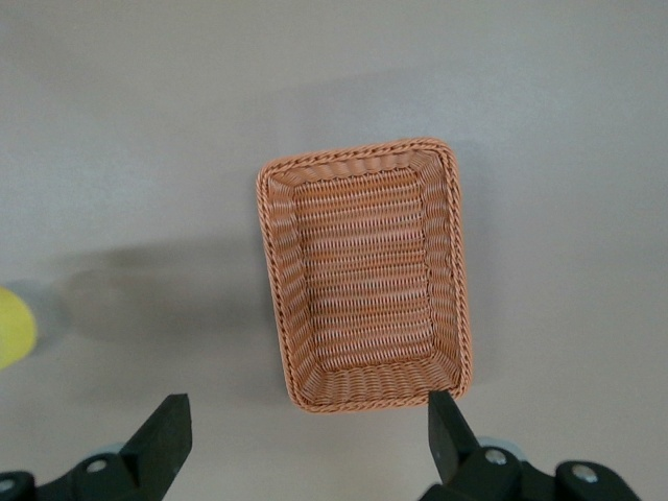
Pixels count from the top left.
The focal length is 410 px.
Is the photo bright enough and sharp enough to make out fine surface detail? Yes, the lighting is soft and the weave pattern is clearly visible.
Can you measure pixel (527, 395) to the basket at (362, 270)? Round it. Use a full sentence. From pixel (527, 395) to the basket at (362, 270) it is 12 inches.
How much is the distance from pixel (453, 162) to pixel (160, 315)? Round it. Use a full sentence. The segment joining pixel (453, 162) and pixel (160, 315) has a length of 18 inches.
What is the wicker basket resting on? A plain grey surface
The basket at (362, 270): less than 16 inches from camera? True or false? false
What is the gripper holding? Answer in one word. Nothing
